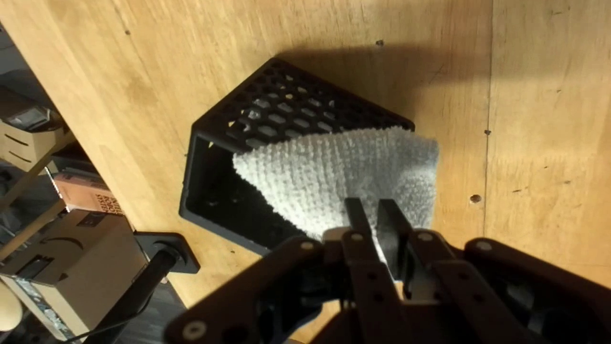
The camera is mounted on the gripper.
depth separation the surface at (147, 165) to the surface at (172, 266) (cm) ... 8.1
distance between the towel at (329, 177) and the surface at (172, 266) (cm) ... 41.6
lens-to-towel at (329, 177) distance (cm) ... 17.0
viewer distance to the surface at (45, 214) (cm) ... 126.1
